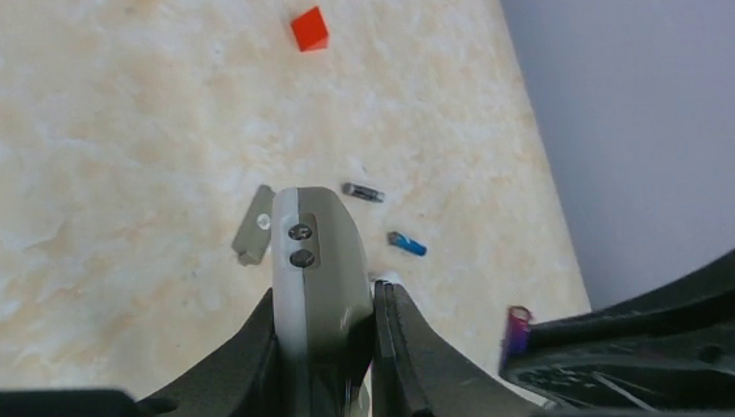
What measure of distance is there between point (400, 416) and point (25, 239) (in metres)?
0.26

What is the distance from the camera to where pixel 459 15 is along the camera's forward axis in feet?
2.24

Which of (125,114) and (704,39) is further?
(704,39)

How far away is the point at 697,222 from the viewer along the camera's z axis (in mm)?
740

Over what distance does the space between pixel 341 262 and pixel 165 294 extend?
0.25 m

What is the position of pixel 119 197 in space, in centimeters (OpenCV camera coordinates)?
(-14.6, -0.6, 32.6)

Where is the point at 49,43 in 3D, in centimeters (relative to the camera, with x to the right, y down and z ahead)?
(-18.2, -9.4, 31.4)

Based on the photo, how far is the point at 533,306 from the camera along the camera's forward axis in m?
0.67

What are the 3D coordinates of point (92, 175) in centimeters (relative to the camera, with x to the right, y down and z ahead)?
(-15.8, -1.9, 31.6)

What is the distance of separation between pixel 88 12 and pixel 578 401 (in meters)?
0.34

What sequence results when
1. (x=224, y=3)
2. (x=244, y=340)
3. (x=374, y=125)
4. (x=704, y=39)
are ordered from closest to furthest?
1. (x=244, y=340)
2. (x=224, y=3)
3. (x=374, y=125)
4. (x=704, y=39)

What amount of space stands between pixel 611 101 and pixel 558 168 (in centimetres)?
11.5

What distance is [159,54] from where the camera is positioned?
366mm

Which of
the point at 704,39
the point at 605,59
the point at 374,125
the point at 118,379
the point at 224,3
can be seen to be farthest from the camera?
the point at 605,59

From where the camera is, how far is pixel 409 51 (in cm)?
58.6

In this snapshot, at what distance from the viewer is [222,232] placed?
14.71 inches

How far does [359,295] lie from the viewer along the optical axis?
0.12 m

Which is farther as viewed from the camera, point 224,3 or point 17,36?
point 224,3

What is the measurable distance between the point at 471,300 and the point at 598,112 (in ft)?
1.22

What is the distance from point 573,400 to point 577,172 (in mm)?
616

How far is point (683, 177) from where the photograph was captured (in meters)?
0.74

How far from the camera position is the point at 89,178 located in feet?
1.03

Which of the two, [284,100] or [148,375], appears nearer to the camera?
[148,375]
